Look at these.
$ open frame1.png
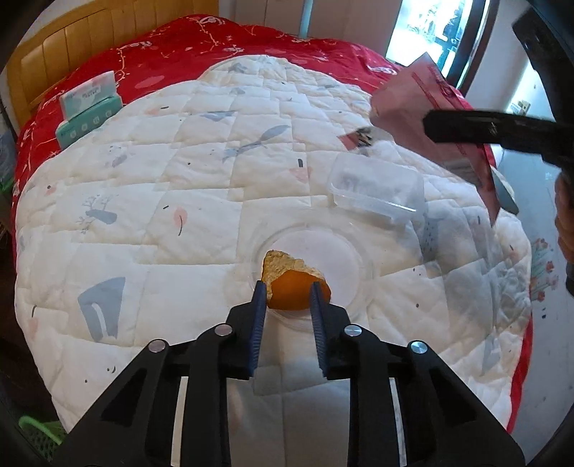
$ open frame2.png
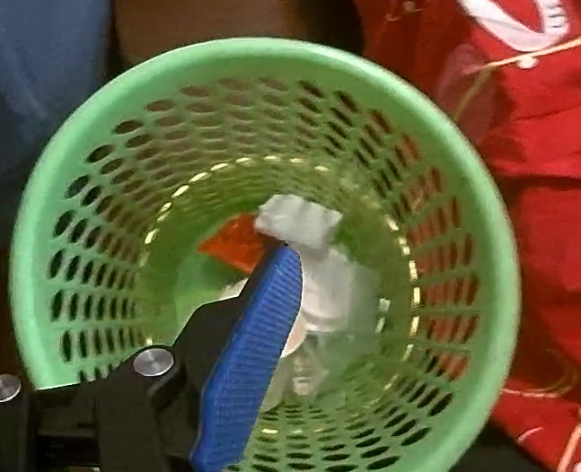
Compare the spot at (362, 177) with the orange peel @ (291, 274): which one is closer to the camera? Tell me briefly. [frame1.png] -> It looks like the orange peel @ (291, 274) is nearer.
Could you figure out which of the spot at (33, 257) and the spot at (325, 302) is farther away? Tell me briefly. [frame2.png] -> the spot at (325, 302)
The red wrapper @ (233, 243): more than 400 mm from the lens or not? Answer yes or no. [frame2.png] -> Yes.
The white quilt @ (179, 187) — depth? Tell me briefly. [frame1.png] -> It's 192 mm away.
